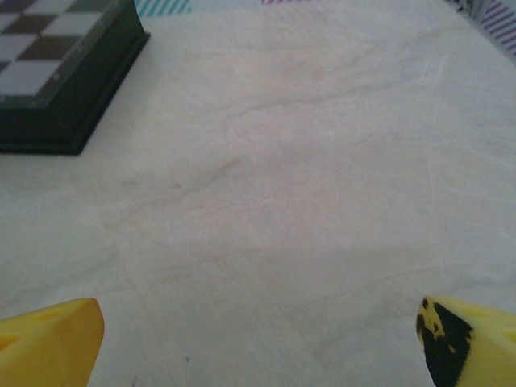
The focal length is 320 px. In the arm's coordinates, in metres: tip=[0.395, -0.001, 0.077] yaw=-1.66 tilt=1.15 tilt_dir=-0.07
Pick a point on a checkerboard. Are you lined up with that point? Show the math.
Checkerboard: at (47, 35)
Going straight down, the gripper lands at: (265, 362)
Error right in the picture ≈ -0.174 m
Error up in the picture ≈ 0.237 m
Picture right, in the arm's axes = (cos(yaw), sin(yaw)) = (cos(-1.66), sin(-1.66)) = (-0.089, -0.996)
Picture up, in the arm's axes = (-sin(yaw), cos(yaw)) = (0.996, -0.089)
Move = error right · picture right + error up · picture up = -0.174 · (-0.089, -0.996) + 0.237 · (0.996, -0.089) = (0.252, 0.152) m
Goal = tip + move = (0.395, -0.001) + (0.252, 0.152) = (0.647, 0.151) m
Distance to move = √(0.252² + 0.152²) = 0.294 m
Lined up (within 0.02 m)? 0.294 ≥ 0.02, so no
